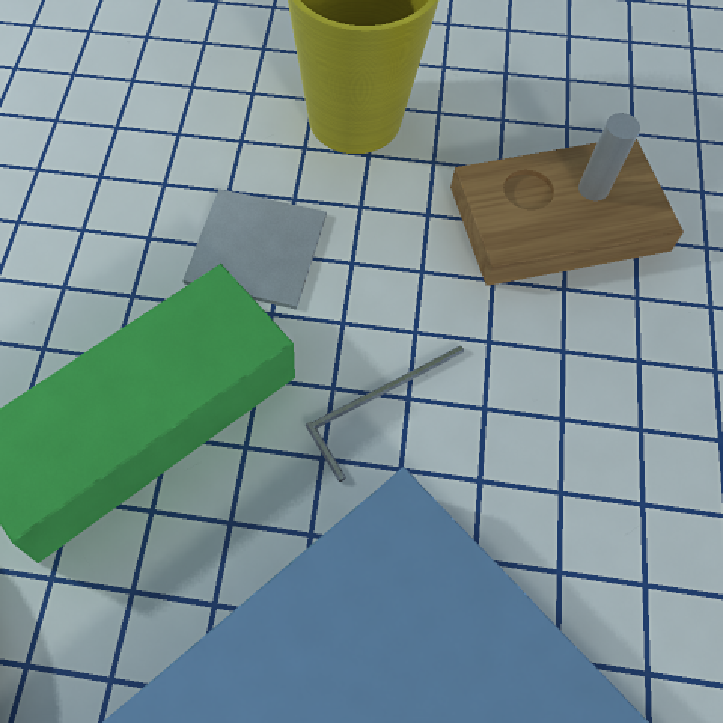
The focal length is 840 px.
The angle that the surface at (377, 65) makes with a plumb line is 7°.
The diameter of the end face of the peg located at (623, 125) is 0.015m.
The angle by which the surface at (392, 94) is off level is 83°.
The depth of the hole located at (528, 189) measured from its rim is 0.004m.
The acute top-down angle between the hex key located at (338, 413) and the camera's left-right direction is 31°.
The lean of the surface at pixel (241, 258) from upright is 90°.
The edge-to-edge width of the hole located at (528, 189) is 0.025m.
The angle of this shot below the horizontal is 63°.
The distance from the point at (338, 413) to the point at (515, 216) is 0.134m.
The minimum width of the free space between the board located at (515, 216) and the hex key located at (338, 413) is 0.038m.
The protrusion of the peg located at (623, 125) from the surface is 0.045m.
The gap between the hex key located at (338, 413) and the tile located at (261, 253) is 0.056m.
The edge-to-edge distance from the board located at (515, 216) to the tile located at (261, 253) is 0.068m.
